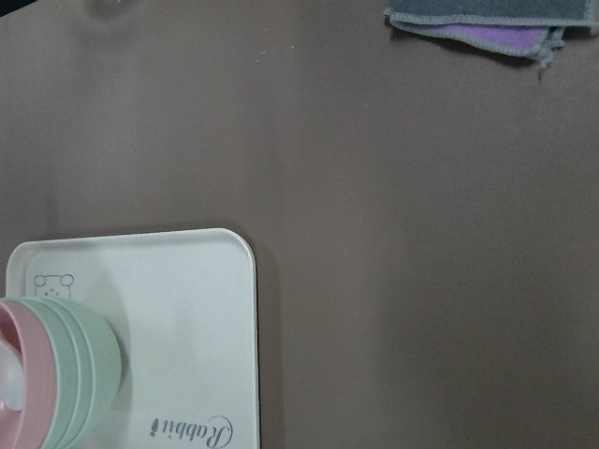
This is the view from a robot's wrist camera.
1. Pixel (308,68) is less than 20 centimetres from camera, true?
No
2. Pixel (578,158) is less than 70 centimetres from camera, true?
Yes
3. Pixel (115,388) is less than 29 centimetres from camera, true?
No
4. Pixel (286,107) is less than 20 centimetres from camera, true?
No
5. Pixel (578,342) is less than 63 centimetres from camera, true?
Yes
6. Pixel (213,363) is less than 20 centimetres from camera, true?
No
